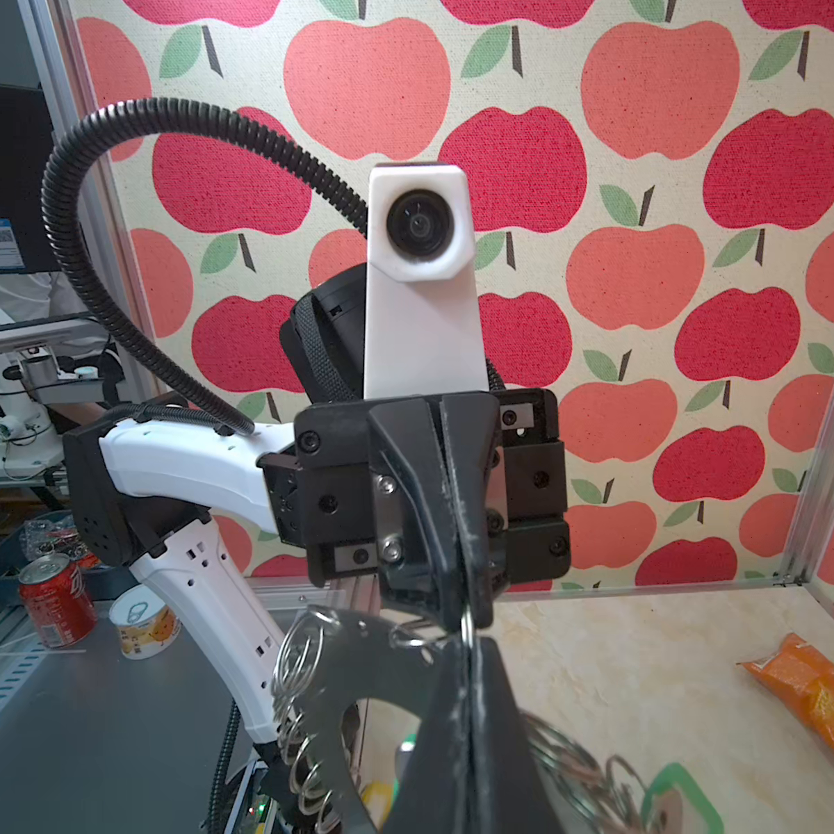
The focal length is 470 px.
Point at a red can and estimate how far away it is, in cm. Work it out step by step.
Location: (51, 580)
Edges: (39, 557), (75, 642)
Size in pixels = sqrt((75 - 39)^2 + (642 - 557)^2) = 92 px
True size: about 12.5 cm
Depth = focal length * true size / size in pixels = 470 * 12.5 / 92 = 63.9 cm
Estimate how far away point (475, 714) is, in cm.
7.2
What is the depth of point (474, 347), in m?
0.175
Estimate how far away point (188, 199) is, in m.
0.576
